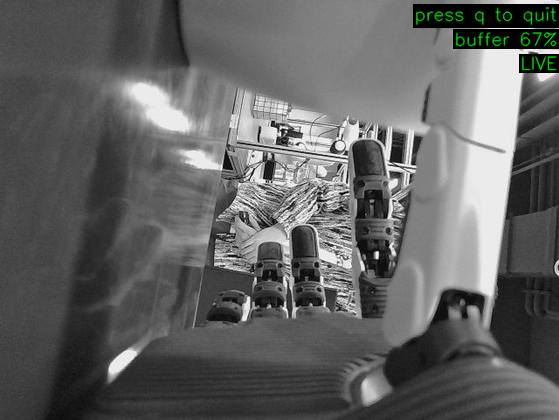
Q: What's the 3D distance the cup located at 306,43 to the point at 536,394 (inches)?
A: Going straight from the cup located at 306,43 to the point at 536,394 covers 7.8 inches.
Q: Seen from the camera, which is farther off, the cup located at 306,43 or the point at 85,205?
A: Of the cup located at 306,43 and the point at 85,205, the one with the larger depth is the cup located at 306,43.
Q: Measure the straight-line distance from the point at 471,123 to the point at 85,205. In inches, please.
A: From the point at 471,123 to the point at 85,205 it is 5.2 inches.
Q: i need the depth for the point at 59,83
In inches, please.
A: Looking through the camera, the point at 59,83 is about 4.9 inches away.
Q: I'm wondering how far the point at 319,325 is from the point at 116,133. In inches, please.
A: From the point at 116,133 to the point at 319,325 it is 4.4 inches.
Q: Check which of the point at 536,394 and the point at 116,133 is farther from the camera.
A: Out of the point at 536,394 and the point at 116,133, the one further from the camera is the point at 116,133.
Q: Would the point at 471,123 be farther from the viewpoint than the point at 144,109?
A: Nope.
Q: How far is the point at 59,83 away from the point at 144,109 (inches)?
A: The point at 144,109 lies at a distance from the point at 59,83 of about 2.7 inches.
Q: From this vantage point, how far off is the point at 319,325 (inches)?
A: The z-distance from the camera to the point at 319,325 is 5.4 inches.
